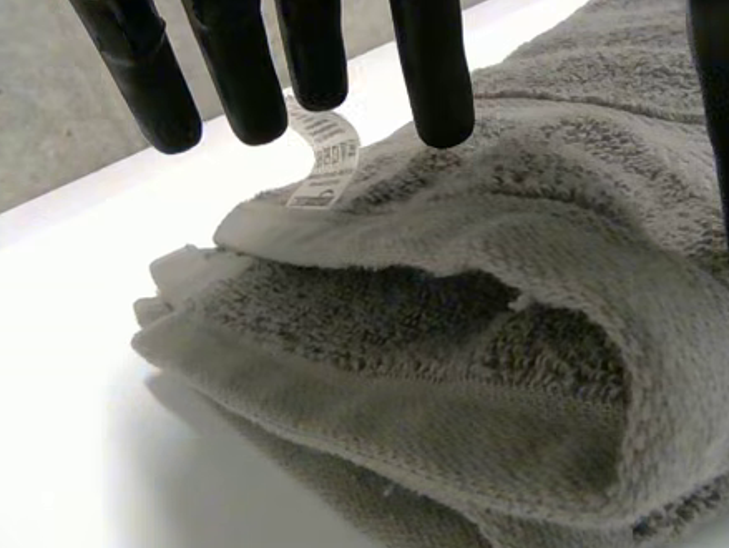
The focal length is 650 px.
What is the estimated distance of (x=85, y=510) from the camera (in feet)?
0.531

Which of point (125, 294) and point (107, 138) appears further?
point (107, 138)

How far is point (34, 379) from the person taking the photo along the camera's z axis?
0.797 feet

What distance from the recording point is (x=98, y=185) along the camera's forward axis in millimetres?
535

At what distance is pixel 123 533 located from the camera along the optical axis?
0.149 meters

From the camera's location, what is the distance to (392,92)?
0.509 m

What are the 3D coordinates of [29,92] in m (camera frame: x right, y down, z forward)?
(-0.275, -0.150, 0.555)

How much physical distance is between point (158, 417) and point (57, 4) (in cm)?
49.0

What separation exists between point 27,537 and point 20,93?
0.488 meters

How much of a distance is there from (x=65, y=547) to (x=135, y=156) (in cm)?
48.5

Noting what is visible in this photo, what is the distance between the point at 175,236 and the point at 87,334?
3.63 inches

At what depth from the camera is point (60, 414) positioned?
0.691 ft

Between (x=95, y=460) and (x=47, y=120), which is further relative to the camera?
(x=47, y=120)

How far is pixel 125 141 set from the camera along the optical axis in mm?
602

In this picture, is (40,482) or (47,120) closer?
(40,482)

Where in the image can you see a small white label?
(326,160)

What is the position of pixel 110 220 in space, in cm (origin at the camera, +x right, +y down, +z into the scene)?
(-15.6, -3.4, 41.6)

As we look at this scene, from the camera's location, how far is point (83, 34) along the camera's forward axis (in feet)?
1.860
